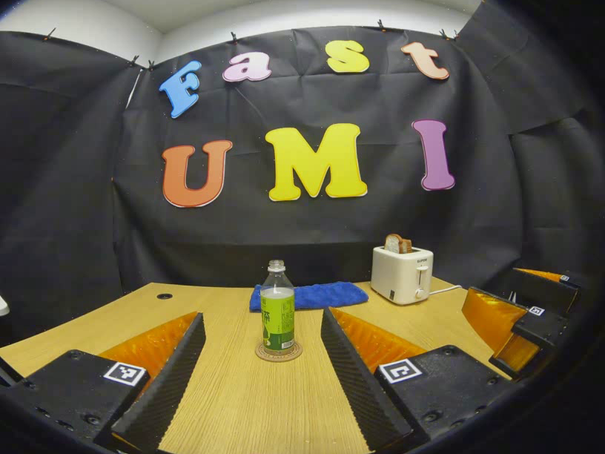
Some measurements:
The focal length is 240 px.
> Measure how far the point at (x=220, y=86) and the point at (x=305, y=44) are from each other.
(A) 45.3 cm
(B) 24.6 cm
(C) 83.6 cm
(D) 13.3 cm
A
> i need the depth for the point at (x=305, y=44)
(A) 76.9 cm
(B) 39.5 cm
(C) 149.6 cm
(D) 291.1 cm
A
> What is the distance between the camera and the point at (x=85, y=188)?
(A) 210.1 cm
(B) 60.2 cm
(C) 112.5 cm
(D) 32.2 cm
B
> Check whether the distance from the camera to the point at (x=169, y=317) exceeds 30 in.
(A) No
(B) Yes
A
